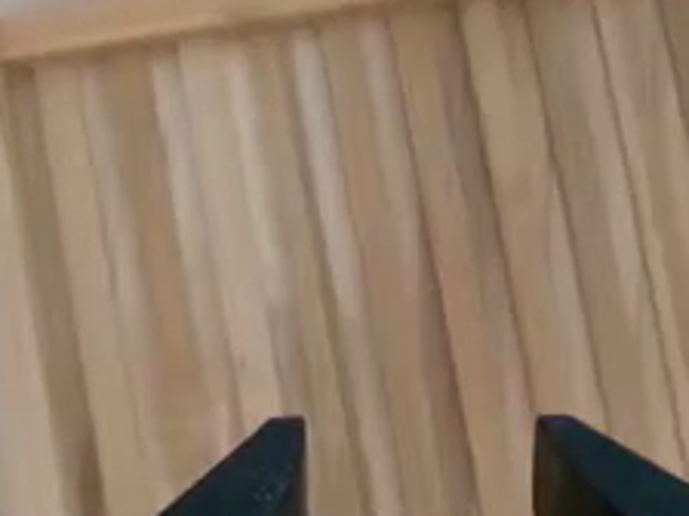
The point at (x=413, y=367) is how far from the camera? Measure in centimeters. 37.8 centimeters
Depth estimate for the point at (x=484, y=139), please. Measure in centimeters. 38.8 centimeters
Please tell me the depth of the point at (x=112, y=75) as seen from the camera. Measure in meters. 0.378 meters
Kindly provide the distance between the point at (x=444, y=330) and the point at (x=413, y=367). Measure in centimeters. 1.8 centimeters
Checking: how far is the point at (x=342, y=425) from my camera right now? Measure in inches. 14.7 inches
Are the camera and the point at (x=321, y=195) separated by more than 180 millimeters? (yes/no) yes
